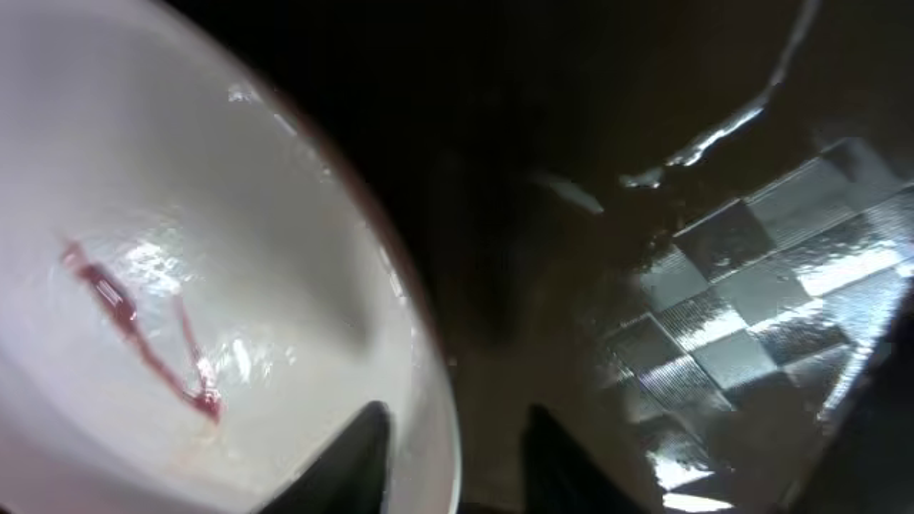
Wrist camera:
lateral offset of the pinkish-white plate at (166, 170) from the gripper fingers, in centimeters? 6.1 left
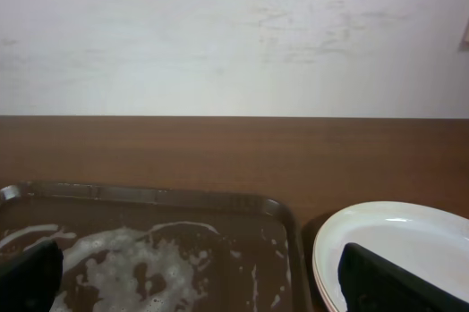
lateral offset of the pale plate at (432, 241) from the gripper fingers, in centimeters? 23.8 right
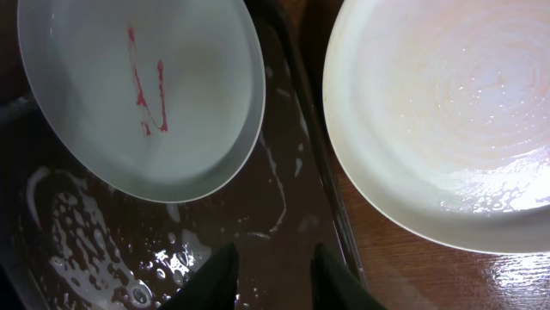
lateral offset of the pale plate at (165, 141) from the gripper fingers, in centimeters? 9.0 left
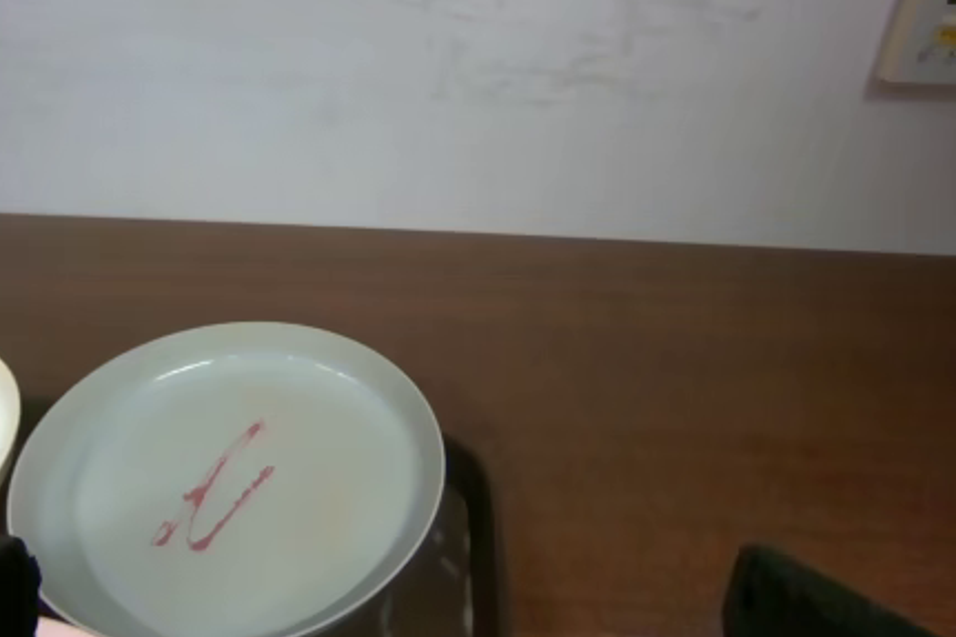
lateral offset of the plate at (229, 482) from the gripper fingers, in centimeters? 7.0 left
